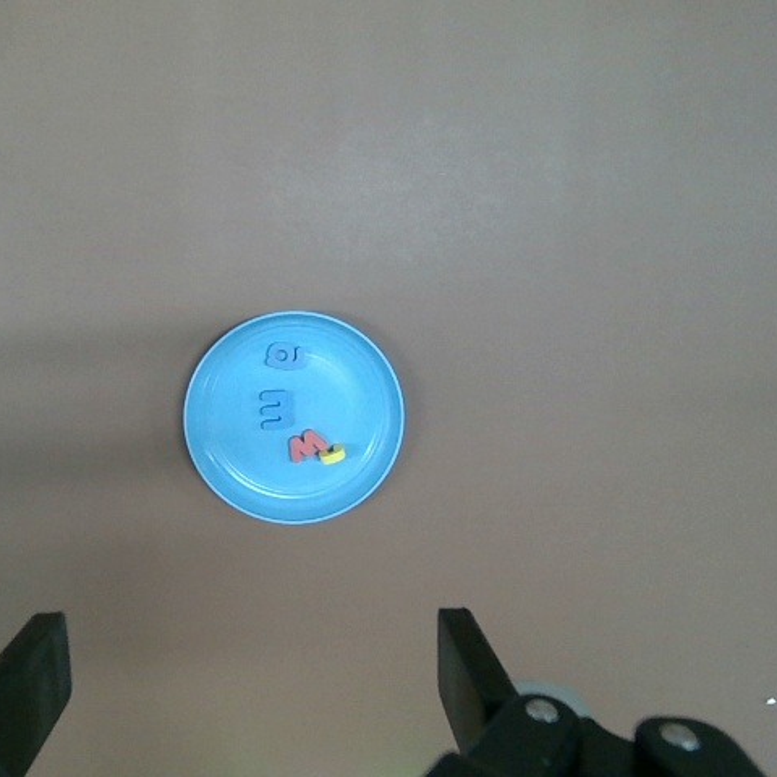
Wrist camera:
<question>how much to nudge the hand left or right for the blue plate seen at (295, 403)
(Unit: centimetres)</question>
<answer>right: 1.4 cm</answer>
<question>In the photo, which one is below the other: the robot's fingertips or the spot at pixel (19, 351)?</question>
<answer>the robot's fingertips</answer>
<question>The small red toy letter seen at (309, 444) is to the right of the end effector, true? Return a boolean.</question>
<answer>true</answer>
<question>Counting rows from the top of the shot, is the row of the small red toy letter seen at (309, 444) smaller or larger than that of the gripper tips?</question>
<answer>smaller</answer>
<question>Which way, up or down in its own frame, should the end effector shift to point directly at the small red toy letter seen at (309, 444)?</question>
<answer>down</answer>
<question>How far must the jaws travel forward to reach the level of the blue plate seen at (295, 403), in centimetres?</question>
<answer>around 42.0 cm</answer>
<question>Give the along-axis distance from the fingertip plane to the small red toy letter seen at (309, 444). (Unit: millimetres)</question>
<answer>around 423 mm</answer>
